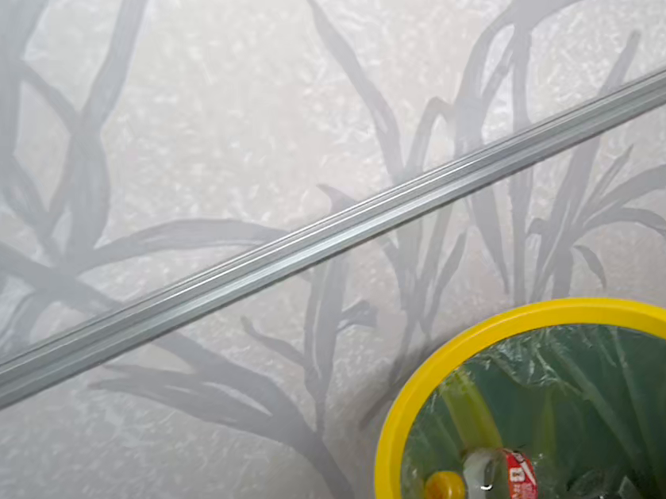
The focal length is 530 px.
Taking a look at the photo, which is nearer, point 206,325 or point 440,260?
point 206,325

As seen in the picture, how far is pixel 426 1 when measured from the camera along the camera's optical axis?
53.8 cm

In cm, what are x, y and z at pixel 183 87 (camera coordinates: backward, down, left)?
(-51.8, -13.8, 12.9)

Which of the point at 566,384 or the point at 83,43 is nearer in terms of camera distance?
the point at 566,384

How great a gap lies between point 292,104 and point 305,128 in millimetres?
26

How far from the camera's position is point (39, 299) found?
0.549 m

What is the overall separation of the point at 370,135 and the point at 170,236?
0.221m

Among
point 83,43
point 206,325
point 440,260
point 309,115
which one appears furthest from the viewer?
point 440,260

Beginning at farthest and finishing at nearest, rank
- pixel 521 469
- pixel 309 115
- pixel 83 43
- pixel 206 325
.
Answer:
pixel 206 325 → pixel 309 115 → pixel 83 43 → pixel 521 469

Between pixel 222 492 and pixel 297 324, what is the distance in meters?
0.215

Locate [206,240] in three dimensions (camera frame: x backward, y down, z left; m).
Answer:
(-0.567, -0.008, 0.120)

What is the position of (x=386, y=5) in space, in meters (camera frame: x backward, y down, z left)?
(-0.531, -0.228, -0.058)

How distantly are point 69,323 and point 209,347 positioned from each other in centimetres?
13.0

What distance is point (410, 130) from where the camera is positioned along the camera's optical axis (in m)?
0.577

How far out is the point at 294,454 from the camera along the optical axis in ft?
2.210

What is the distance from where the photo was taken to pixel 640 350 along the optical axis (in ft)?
1.346

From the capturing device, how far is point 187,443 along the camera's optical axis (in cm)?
63.3

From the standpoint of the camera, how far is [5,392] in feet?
1.824

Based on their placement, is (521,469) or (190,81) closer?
(521,469)

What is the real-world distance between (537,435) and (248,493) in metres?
0.368

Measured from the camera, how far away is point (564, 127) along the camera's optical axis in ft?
1.970

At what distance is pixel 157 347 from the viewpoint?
0.590 metres

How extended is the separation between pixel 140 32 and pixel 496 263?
0.448 metres
